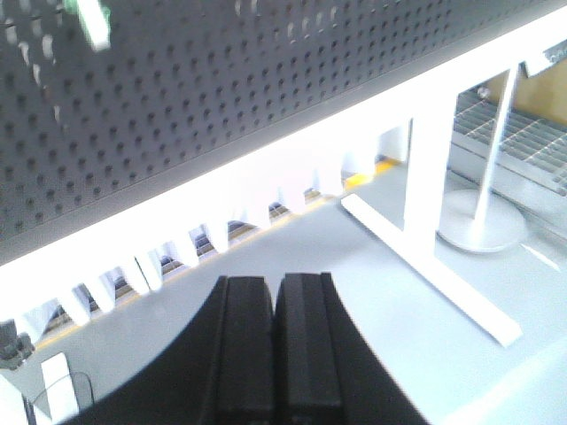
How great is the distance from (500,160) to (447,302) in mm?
491

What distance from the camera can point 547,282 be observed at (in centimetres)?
125.0

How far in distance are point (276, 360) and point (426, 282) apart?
4.326 ft

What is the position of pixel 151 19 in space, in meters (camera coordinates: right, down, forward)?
(-0.090, -0.130, 0.327)

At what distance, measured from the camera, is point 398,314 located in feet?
4.047

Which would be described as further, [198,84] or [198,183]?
[198,183]

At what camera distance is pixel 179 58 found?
1.156ft

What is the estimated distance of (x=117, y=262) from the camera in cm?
38.8

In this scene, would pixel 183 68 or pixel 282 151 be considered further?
pixel 282 151

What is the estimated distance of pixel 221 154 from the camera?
426mm

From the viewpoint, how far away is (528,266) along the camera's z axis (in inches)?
51.17

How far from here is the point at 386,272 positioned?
53.20 inches

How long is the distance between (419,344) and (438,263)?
0.885 ft

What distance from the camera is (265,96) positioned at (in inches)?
16.32

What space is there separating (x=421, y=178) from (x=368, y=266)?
1.239 feet

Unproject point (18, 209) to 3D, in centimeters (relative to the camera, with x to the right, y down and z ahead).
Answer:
(-20.0, 1.2, 34.8)

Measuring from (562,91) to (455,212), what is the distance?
492 mm

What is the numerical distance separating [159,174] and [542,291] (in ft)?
4.025

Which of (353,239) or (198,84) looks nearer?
(198,84)

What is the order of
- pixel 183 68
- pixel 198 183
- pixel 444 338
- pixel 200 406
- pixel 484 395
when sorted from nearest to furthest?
1. pixel 200 406
2. pixel 183 68
3. pixel 198 183
4. pixel 484 395
5. pixel 444 338

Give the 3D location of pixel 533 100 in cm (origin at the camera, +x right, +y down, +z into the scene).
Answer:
(87.0, -31.1, 146.6)

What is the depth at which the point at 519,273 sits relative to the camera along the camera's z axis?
4.223 feet

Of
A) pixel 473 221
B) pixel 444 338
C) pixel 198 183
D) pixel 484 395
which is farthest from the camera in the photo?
pixel 473 221
